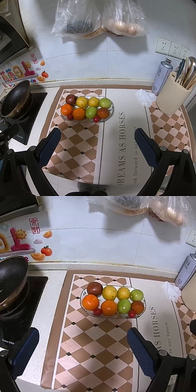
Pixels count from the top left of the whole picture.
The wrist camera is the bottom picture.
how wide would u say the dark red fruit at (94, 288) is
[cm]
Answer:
About 6.1 cm.
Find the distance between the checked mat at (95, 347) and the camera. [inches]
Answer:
Roughly 14.9 in from the viewpoint.
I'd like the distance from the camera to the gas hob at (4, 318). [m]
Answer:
Estimated at 0.444 m.
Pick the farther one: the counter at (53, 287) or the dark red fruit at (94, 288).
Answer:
The counter is farther.
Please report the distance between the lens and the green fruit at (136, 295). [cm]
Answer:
The green fruit at (136, 295) sits about 43.5 cm away.
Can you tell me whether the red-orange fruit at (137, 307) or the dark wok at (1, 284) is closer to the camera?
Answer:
The closer one is the red-orange fruit.
